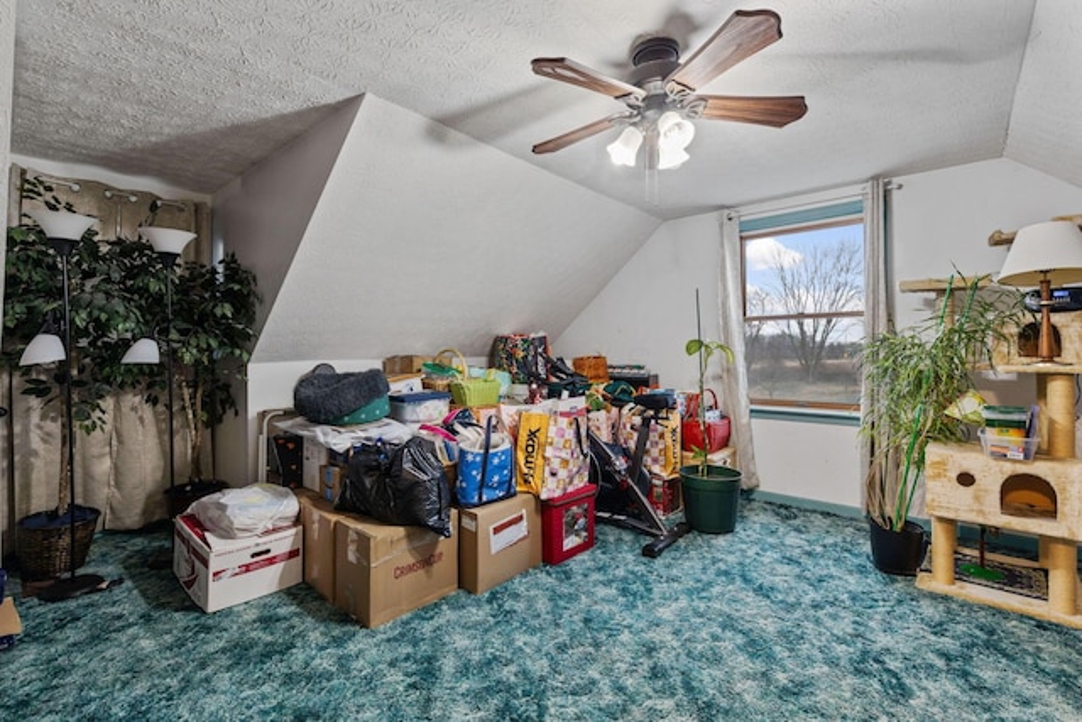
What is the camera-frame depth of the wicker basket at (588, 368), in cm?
432.4
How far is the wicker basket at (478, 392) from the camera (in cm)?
336.9
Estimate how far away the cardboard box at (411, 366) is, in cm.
370.1
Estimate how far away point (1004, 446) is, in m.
2.238
